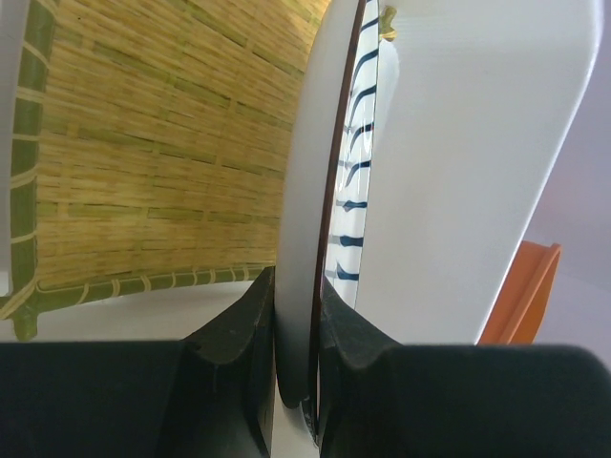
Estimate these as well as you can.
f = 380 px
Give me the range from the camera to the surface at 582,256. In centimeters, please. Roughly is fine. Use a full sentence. Looking through the camera, the surface at 582,256 is about 73 centimeters away.
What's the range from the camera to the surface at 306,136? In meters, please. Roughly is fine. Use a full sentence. The surface at 306,136 is at a depth of 0.09 meters.
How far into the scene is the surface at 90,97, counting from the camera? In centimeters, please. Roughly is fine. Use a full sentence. In camera coordinates, the surface at 90,97 has a depth of 16 centimeters.
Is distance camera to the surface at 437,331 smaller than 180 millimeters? no
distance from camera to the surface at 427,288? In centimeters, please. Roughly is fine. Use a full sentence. The range from the camera to the surface at 427,288 is 31 centimeters.
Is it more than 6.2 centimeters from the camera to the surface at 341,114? yes
